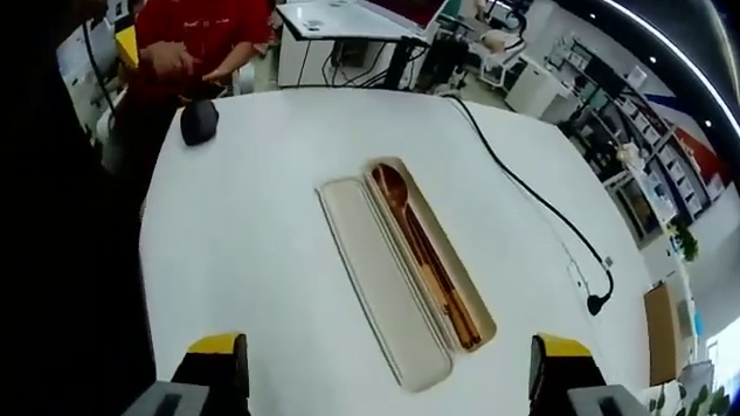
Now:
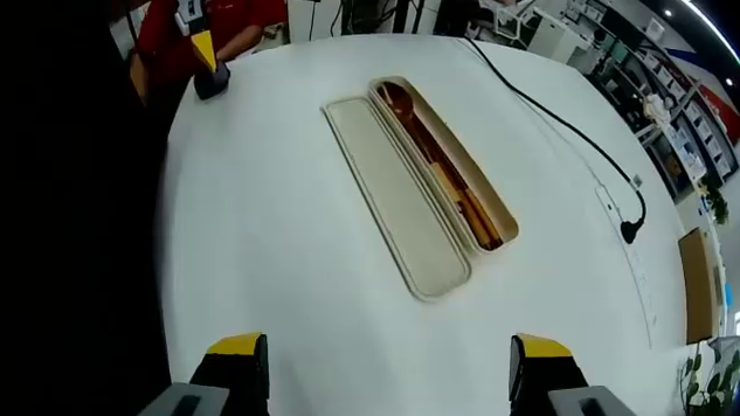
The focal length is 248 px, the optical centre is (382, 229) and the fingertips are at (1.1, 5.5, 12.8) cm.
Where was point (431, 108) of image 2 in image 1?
[426, 200]
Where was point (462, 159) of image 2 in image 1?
[451, 259]
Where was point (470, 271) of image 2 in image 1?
[452, 367]
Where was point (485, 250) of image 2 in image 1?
[466, 350]
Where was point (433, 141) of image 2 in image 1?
[424, 239]
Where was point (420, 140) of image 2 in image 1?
[412, 238]
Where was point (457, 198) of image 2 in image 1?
[444, 301]
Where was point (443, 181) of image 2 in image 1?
[432, 285]
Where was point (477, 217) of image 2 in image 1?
[460, 317]
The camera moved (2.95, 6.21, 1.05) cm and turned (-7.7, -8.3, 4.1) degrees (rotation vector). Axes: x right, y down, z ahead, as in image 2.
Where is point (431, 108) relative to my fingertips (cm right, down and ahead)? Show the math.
Match in image 1: (426, 200)
Lens distortion: too large to triangulate
Depth by eye ~ 24.9 cm
Right of the camera ~ 5.5 cm
Down from the camera ~ -13.6 cm
From the fingertips = (right, down, depth) - fingertips = (5.5, -13.6, 24.9) - (1.1, 5.5, 12.8) = (4.4, -19.1, 12.1) cm
Between the fingers? no
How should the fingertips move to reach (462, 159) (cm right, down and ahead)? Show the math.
Match in image 1: (451, 259)
Lens distortion: too large to triangulate
Depth by eye ~ 23.0 cm
Right of the camera ~ 7.9 cm
Down from the camera ~ -7.0 cm
From the fingertips = (right, down, depth) - fingertips = (7.9, -7.0, 23.0) - (1.1, 5.5, 12.8) = (6.8, -12.5, 10.2) cm
Between the fingers? no
